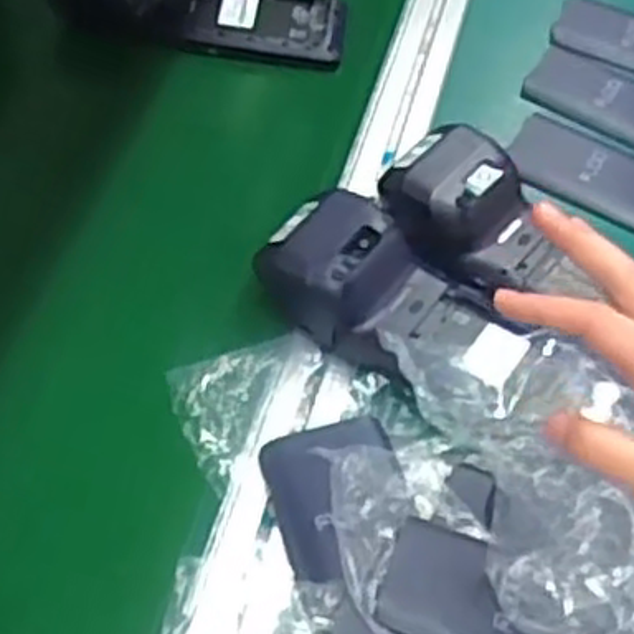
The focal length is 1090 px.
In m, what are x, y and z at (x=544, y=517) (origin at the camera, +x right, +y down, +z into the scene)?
(0.110, 0.098, 0.546)

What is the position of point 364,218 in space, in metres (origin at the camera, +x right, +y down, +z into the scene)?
(0.027, -0.058, 0.640)

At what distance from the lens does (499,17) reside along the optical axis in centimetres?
83.3

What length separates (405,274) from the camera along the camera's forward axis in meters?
0.64

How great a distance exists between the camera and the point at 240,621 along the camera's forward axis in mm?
543

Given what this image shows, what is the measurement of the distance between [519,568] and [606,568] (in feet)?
0.15

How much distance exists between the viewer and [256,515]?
1.895 ft

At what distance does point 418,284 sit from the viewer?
64.3 cm

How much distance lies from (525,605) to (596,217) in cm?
31.2

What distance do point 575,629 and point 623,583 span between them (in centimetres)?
5.7

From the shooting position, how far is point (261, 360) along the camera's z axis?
62.7cm

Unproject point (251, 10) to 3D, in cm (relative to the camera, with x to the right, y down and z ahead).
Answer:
(-5.0, -23.5, 82.6)

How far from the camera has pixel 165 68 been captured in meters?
0.82

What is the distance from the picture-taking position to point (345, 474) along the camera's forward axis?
53.7 cm

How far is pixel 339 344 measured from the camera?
0.64 meters
